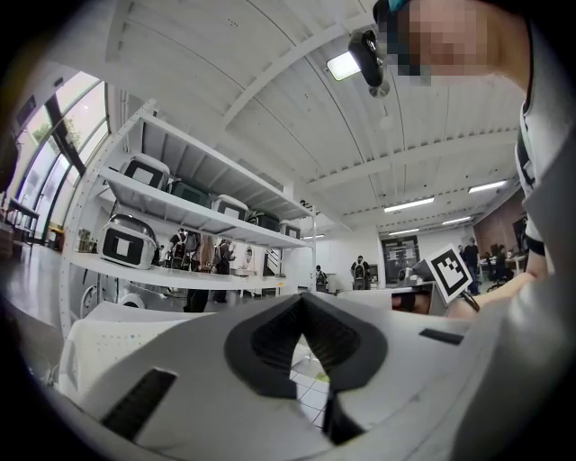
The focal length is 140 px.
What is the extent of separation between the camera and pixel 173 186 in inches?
26.22

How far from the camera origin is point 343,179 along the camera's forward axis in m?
2.353

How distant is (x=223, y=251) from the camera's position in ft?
8.328

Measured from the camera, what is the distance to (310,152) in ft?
6.444

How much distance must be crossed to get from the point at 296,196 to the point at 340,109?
1.529 m

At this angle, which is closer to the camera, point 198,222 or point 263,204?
point 198,222

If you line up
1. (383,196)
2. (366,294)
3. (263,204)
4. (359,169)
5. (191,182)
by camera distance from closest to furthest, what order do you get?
(366,294)
(191,182)
(263,204)
(359,169)
(383,196)

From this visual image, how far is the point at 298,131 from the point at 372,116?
3.174 feet

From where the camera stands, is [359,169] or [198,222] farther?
[359,169]

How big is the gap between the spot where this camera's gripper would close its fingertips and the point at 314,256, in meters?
1.572

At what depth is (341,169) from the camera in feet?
7.529

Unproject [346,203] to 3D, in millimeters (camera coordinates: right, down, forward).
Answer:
(1404, -699, 3522)

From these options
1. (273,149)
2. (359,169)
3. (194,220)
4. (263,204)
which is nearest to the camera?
(194,220)

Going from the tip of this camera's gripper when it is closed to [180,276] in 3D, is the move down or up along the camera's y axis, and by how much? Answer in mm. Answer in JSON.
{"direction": "down", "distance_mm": 205}

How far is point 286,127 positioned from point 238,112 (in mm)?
632

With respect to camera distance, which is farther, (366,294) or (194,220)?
(194,220)

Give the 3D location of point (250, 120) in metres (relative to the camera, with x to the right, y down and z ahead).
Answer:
(-0.552, -1.379, 1.411)

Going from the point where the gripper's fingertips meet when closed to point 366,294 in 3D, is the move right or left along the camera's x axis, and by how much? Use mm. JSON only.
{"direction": "right", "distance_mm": 91}

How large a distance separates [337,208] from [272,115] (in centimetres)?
302.0

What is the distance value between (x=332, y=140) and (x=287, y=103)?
819mm

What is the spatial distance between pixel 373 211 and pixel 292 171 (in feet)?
9.357

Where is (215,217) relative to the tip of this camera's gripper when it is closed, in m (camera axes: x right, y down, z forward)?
(-0.487, -0.123, 0.651)

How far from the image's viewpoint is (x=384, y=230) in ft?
14.457

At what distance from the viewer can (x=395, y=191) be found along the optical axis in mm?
2388

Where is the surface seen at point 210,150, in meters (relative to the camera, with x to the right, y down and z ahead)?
(-0.565, -0.526, 0.757)

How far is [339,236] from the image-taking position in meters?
4.877

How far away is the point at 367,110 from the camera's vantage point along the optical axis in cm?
118.2
